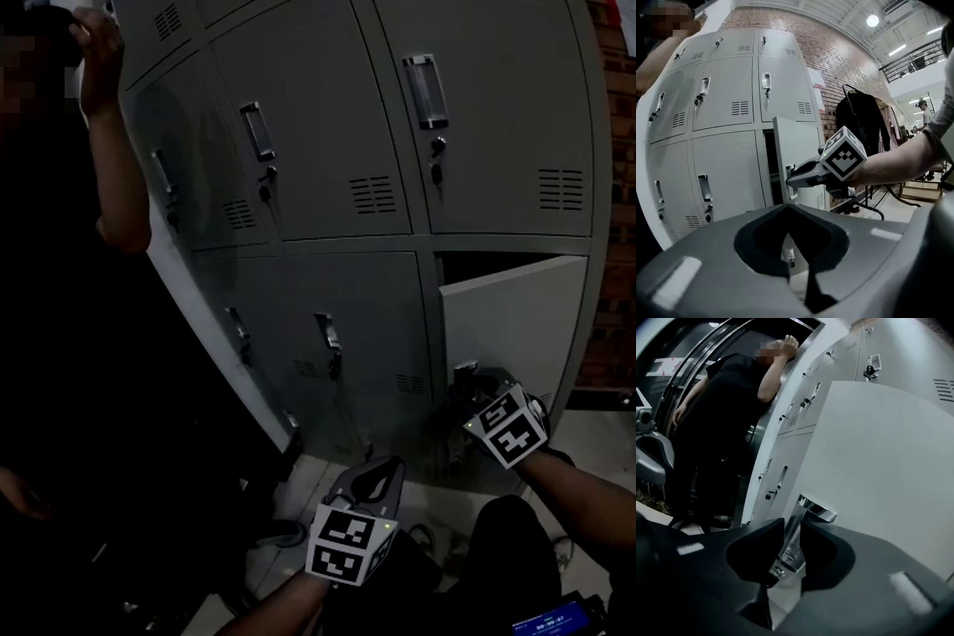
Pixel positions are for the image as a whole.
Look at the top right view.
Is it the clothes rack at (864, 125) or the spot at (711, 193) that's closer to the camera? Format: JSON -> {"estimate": "spot at (711, 193)"}
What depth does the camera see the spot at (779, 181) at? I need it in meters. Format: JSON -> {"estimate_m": 0.374}
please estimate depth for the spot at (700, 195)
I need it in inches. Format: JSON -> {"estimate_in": 9.5}
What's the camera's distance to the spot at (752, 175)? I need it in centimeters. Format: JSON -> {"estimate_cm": 32.9}
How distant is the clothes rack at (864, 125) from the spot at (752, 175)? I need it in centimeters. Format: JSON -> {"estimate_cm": 105.3}
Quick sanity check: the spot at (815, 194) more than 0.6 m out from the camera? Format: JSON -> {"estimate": false}
